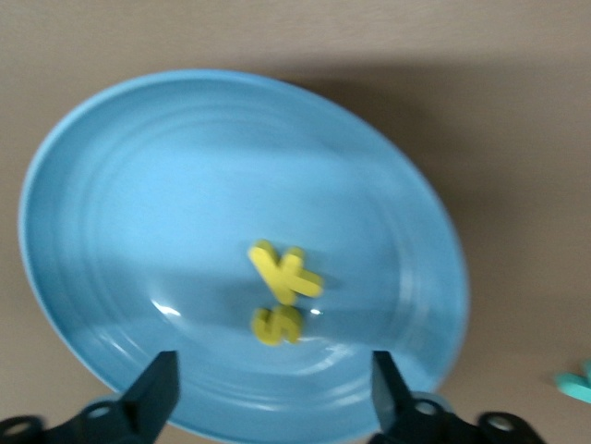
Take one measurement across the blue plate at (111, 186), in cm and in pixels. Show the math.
Physical span ≈ 18.7 cm
Edges: (44, 142), (445, 375)
Apparent span = sqrt((445 - 44)^2 + (375 - 142)^2) = 464 px
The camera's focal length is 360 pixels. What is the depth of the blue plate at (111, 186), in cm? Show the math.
Depth = focal length * physical span / apparent span = 360 * 18.7 / 464 = 14.5 cm
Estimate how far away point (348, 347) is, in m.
0.18
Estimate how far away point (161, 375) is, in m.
0.13
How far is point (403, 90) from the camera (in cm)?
13.4
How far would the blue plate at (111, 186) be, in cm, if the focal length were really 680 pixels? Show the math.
Depth = focal length * physical span / apparent span = 680 * 18.7 / 464 = 27.4 cm
